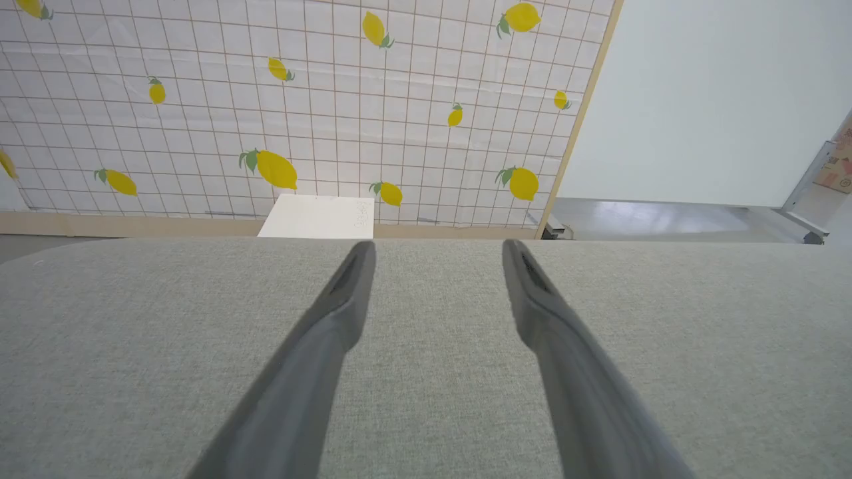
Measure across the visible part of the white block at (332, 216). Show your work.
Physical size ~ 22.9 cm
Edges: (268, 215), (374, 218)
Size in the image = sqrt((374 - 268)**2 + (218 - 215)**2) = 106 px
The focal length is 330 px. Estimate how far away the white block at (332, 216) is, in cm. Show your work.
Depth = focal length * physical size / size in the image = 330 * 22.9 / 106 = 71.3 cm
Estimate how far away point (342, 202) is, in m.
0.780
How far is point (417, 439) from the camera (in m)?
0.157
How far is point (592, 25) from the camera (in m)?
0.659
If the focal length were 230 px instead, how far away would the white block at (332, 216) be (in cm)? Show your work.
Depth = focal length * physical size / size in the image = 230 * 22.9 / 106 = 49.7 cm
